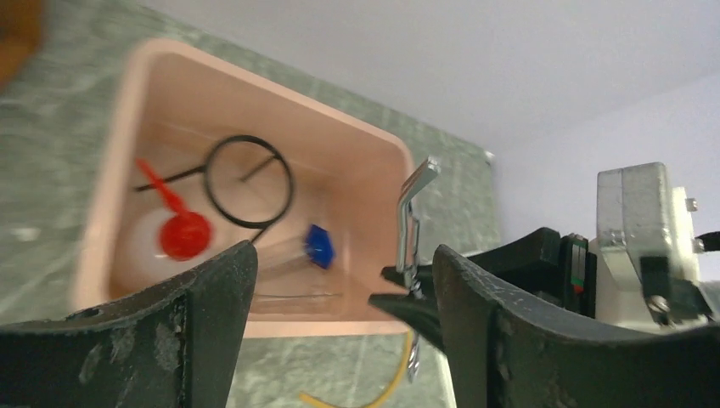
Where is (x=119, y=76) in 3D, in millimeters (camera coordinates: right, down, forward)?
(-250, -136, 378)

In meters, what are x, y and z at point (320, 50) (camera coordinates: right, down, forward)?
(-0.054, -0.218, 0.512)

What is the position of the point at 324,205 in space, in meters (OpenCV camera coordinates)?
(-0.047, -0.001, 0.502)

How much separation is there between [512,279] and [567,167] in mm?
684

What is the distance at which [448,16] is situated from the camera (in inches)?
18.35

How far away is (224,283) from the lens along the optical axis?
113 mm

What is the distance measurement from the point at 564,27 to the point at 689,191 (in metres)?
0.38

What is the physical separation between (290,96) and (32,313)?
0.28 meters

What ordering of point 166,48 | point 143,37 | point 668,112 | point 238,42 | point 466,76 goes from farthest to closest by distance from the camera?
point 668,112 → point 466,76 → point 238,42 → point 143,37 → point 166,48

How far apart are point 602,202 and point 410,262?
12.4 cm

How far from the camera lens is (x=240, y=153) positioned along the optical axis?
415 millimetres

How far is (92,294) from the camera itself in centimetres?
20.5

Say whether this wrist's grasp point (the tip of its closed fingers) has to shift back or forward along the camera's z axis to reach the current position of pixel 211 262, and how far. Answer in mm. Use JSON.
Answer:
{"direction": "back", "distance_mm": 35}

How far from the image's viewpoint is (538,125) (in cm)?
77.1

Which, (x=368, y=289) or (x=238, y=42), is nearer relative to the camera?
(x=368, y=289)

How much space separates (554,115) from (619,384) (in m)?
0.80

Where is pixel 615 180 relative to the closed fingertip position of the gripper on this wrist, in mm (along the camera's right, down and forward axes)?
(112, -28, 1)

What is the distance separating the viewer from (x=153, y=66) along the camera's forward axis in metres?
0.26

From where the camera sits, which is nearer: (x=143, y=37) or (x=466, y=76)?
(x=143, y=37)

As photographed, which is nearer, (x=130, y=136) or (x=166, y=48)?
(x=130, y=136)

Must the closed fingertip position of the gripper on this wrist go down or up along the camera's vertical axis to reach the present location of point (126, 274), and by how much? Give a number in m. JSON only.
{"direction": "down", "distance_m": 0.034}

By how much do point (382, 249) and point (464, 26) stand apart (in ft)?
1.04

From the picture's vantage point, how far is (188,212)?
24.9cm

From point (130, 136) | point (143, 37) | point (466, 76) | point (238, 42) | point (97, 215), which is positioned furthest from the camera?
point (466, 76)

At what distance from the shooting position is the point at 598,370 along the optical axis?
0.162ft

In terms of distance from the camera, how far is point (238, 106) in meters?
0.34

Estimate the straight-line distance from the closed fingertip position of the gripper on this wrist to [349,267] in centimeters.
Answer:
31.4
